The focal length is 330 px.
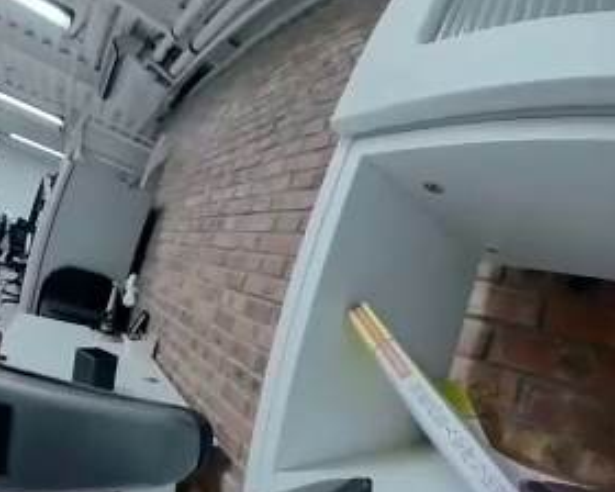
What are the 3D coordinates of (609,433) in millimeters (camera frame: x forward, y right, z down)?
(227, 325, 210)

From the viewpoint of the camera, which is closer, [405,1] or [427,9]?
[427,9]

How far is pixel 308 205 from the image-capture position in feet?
2.864

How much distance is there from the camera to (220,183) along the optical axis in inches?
56.92

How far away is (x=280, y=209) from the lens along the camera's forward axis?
97.9 centimetres

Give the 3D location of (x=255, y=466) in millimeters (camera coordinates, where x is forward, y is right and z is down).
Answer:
(222, -48, 155)

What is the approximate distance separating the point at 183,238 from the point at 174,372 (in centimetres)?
59.7

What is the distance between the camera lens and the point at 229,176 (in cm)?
139.2

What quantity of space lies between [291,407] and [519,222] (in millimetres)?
222

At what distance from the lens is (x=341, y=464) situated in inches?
9.25

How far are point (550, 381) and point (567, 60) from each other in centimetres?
36.6

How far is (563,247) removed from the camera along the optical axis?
0.228 m

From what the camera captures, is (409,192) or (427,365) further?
(427,365)

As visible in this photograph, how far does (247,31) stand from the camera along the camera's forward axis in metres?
2.105

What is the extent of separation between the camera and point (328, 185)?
259 mm

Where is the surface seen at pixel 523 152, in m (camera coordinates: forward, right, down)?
(0.153, 0.110, -0.056)

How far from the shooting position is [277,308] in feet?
2.718

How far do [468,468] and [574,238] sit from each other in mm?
201

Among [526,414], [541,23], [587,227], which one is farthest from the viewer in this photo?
[526,414]

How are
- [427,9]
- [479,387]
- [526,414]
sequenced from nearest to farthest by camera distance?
1. [427,9]
2. [526,414]
3. [479,387]

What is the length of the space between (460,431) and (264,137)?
49.49 inches

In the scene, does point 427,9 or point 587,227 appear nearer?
point 587,227

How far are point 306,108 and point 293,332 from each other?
1.006m
